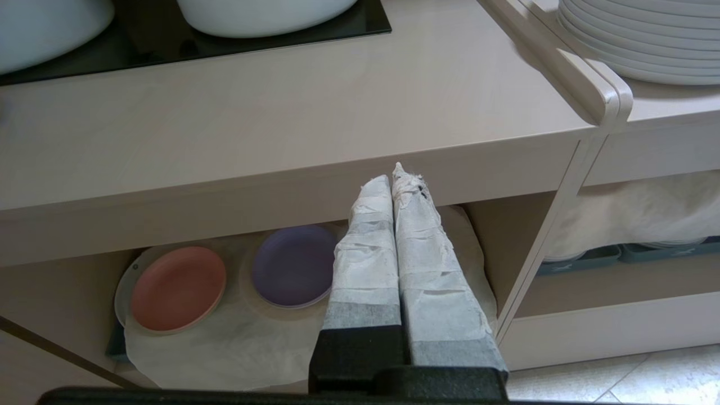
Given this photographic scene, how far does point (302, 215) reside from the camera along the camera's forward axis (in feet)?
1.279

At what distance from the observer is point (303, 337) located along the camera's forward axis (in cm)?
68.7

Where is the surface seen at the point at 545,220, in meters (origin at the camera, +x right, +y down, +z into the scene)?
(0.245, 0.021, 0.475)

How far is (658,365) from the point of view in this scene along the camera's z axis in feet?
3.211

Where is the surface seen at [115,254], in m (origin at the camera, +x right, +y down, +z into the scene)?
(-0.523, 0.107, 0.764)

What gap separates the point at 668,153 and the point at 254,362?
72.0cm

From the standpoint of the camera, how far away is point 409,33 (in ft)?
1.671

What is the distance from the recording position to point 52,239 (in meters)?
0.382

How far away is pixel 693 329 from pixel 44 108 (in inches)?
54.15

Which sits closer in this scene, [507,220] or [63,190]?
[63,190]

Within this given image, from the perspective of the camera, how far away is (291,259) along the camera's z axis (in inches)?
30.05

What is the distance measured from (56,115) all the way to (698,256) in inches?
46.93

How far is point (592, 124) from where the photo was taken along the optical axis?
34.8 centimetres

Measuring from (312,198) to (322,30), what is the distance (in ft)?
1.007

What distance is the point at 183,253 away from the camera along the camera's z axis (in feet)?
2.546

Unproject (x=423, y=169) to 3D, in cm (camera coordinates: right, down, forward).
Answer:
(6.2, -3.4, 35.8)

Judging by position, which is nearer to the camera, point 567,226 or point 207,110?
point 207,110

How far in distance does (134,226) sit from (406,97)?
322mm

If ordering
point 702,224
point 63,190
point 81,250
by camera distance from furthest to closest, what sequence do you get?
point 702,224 > point 81,250 > point 63,190

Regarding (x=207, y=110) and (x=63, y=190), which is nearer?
(x=63, y=190)

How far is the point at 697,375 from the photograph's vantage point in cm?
95.6

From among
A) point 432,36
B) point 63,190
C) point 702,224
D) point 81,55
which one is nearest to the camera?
point 63,190

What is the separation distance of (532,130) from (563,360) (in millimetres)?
831
